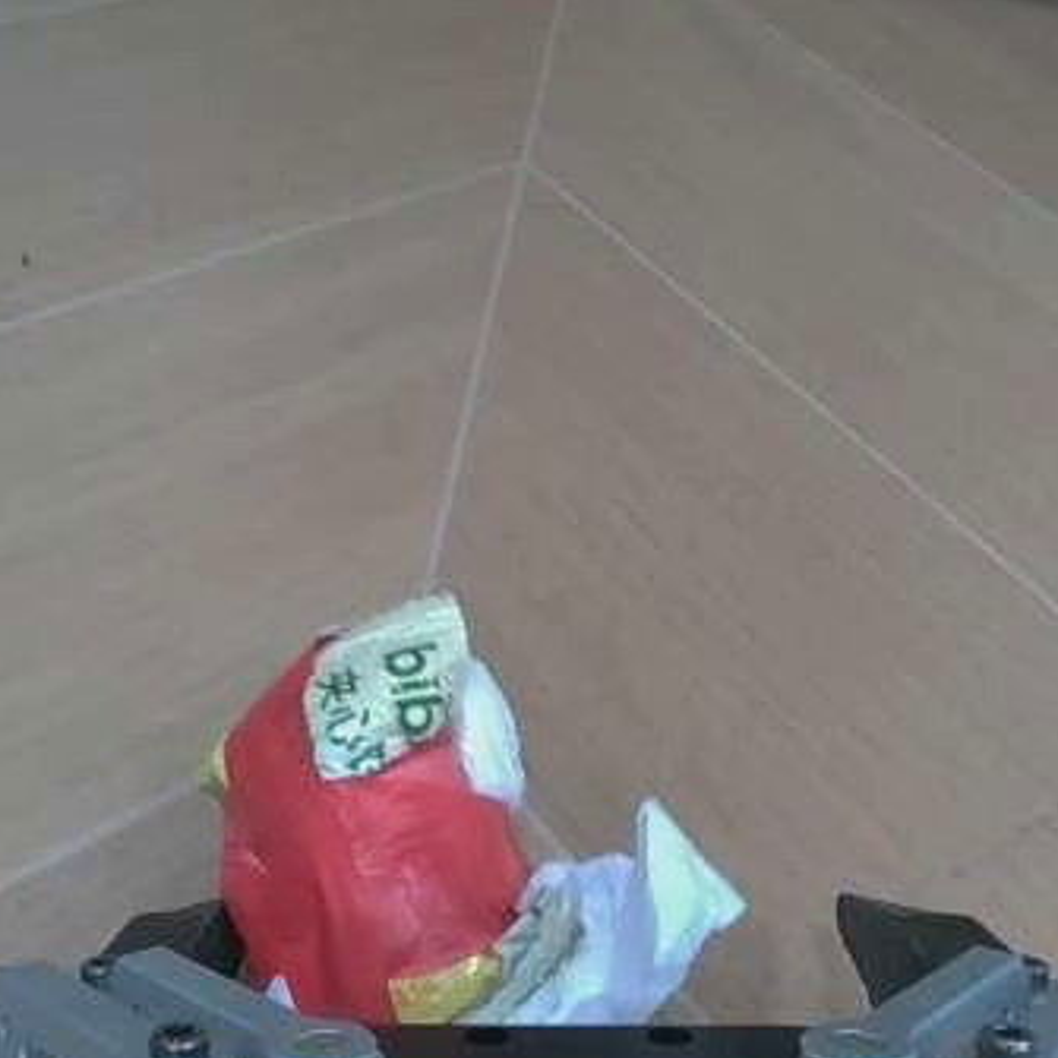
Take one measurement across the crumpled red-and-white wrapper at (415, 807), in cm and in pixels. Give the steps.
Physical span: about 4.5 cm
Edges: (222, 875), (523, 770)
Span in pixels = sqrt((523 - 222)^2 + (875 - 770)^2) = 319 px
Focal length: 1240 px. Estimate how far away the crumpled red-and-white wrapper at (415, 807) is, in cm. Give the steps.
Depth = focal length * physical span / span in pixels = 1240 * 4.5 / 319 = 17.5 cm
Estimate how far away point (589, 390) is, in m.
0.316
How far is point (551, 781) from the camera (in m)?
0.244
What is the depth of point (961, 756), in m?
0.260
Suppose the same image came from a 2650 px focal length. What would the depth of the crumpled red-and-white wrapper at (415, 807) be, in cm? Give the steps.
Depth = focal length * physical span / span in pixels = 2650 * 4.5 / 319 = 37.4 cm
